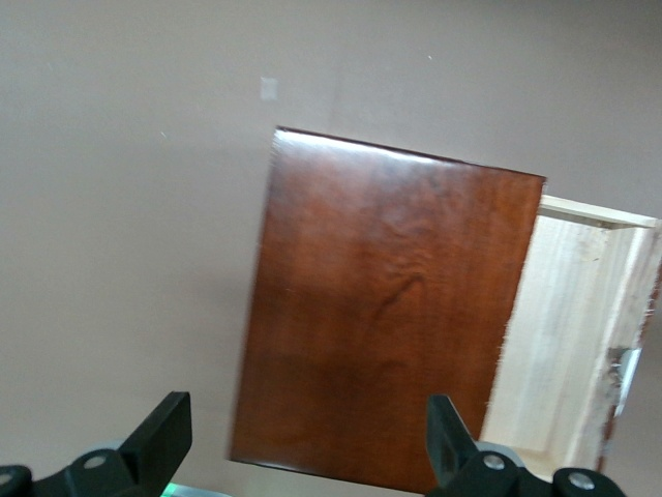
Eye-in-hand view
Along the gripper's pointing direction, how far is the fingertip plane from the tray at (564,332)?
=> 31.8 cm forward.
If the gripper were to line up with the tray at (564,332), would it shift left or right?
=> Pretty sure it's right.
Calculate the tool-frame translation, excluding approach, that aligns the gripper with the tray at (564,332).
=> The gripper should go 29.1 cm right and 6.3 cm down.
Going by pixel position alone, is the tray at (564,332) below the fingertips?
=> No.
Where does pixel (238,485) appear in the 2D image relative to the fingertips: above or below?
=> In the 2D image, pixel (238,485) is below the fingertips.
